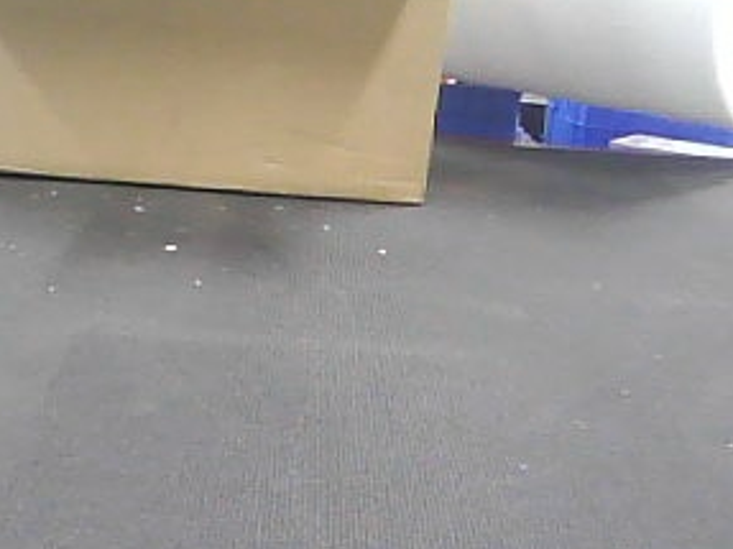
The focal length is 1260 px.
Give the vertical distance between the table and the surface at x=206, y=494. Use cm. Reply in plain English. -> Measured up from the table, the surface at x=206, y=494 is at 0.0 cm.
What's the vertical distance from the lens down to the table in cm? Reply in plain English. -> The lens's height over the table is 20.7 cm.
